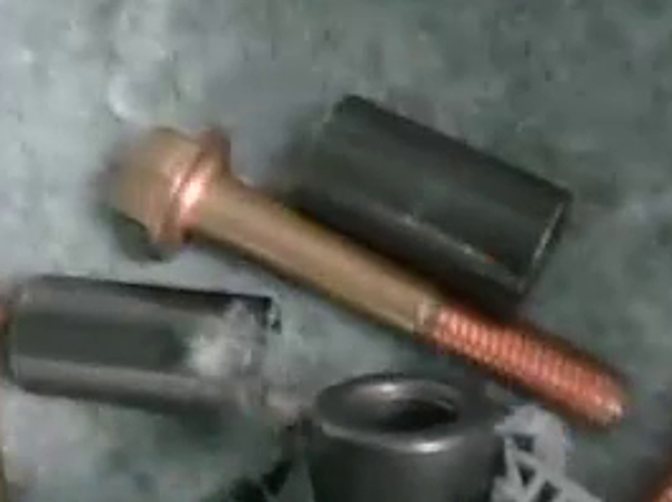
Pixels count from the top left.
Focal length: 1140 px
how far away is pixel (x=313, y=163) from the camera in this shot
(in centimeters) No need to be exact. 15
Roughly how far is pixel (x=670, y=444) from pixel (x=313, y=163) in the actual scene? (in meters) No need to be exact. 0.06
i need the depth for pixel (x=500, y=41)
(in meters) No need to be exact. 0.16
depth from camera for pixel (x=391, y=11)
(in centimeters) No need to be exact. 16
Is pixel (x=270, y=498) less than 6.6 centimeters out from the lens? No.
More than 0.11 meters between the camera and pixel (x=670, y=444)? Yes.
